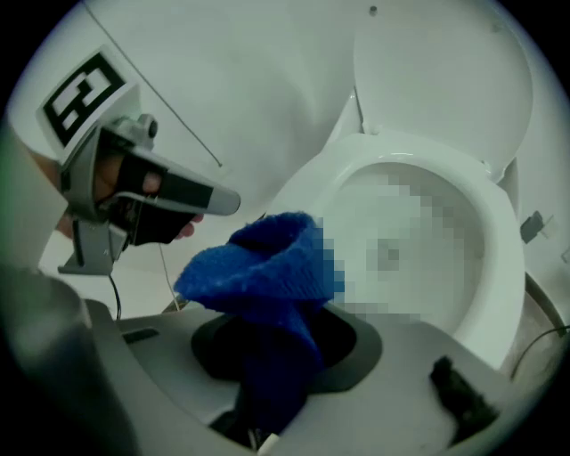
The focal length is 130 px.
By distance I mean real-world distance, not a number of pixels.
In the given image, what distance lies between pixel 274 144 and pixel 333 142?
1.312 feet

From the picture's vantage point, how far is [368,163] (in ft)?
0.67

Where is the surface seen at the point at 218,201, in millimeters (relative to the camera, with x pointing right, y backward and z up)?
(-69, -129, 26)

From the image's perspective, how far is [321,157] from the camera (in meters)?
0.24

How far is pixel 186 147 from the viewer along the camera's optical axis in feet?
1.20

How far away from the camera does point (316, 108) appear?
57.1 centimetres

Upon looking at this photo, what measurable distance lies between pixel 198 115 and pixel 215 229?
46.6 cm

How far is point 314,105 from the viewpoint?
22.26 inches

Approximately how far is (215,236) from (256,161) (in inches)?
15.60

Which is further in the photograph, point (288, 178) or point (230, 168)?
point (288, 178)

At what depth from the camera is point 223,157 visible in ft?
1.52

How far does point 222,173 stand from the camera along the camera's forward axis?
490mm

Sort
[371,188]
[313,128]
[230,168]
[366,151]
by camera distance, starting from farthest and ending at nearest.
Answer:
[313,128] → [230,168] → [371,188] → [366,151]

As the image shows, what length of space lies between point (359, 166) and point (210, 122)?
0.50 metres

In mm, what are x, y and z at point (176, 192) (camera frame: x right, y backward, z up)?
(-85, -86, 26)

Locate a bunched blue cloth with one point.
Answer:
[259,263]

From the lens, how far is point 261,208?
70.5 cm

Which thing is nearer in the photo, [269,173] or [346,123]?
[346,123]
